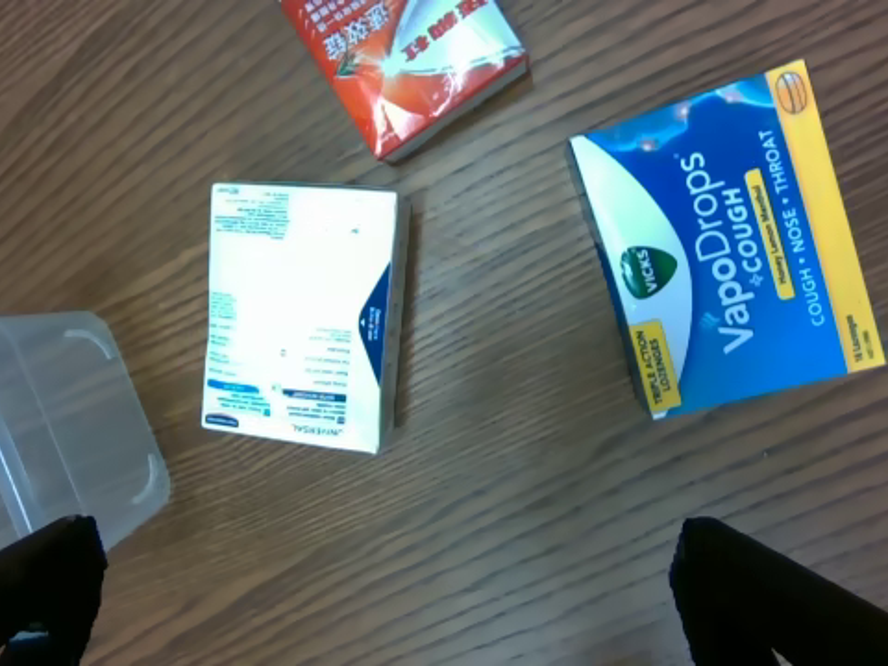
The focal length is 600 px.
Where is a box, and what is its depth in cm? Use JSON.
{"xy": [707, 178], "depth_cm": 21.5}
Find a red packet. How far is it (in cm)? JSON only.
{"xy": [415, 56], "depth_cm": 23.3}
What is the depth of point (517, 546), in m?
0.277
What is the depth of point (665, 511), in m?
0.259
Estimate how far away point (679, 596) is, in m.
0.092
